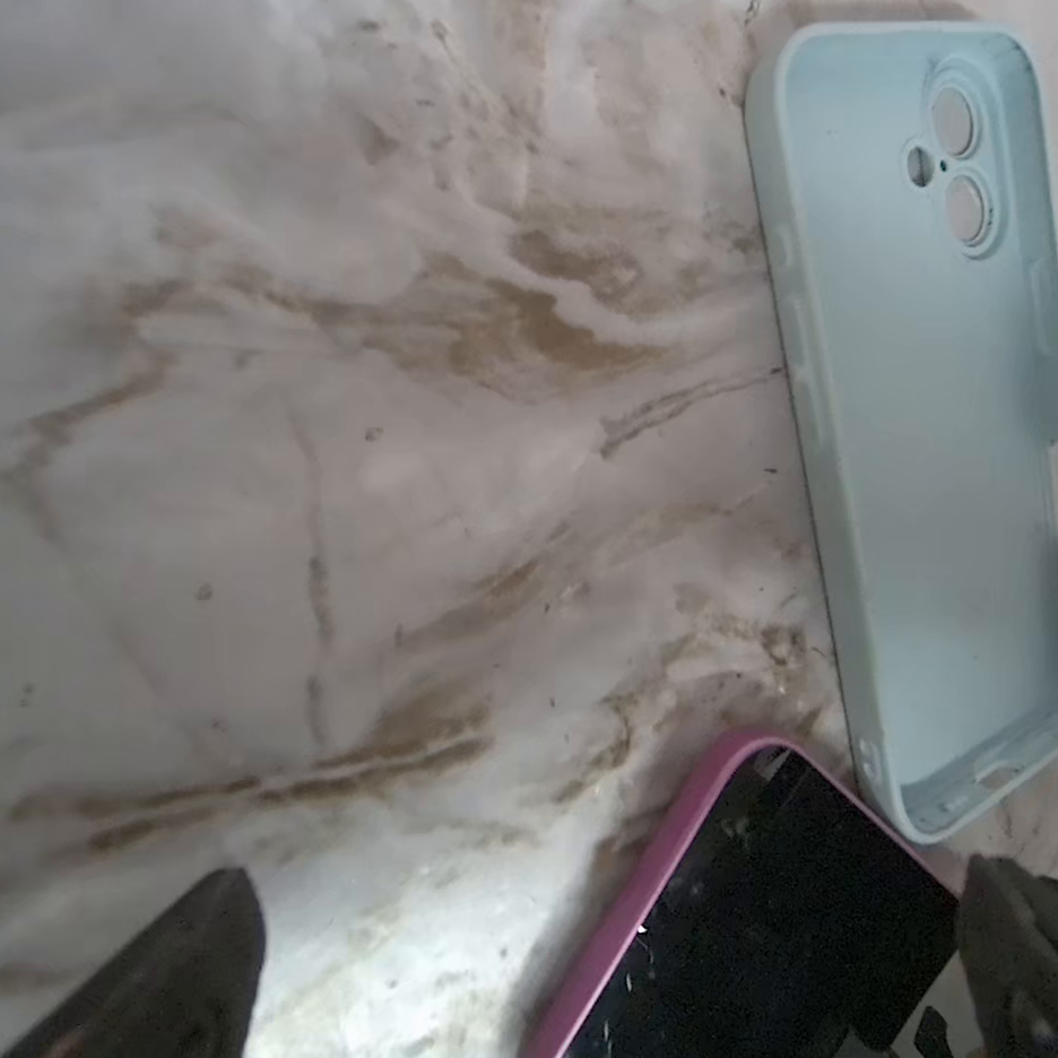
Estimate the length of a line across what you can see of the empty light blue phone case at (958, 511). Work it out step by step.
Actual span ≈ 16.0 cm
Edges: (878, 22), (1005, 796)
Apparent span = √((1005 − 878)² + (796 − 22)²) = 784 px
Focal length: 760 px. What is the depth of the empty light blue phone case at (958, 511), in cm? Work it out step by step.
Distance from the camera = focal length × actual span ÷ apparent span = 760 × 16.0 ÷ 784 = 15.5 cm
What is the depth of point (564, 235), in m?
0.124
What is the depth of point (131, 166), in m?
0.095
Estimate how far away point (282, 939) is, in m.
0.105
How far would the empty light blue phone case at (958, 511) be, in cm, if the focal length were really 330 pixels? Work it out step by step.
Distance from the camera = focal length × actual span ÷ apparent span = 330 × 16.0 ÷ 784 = 6.7 cm
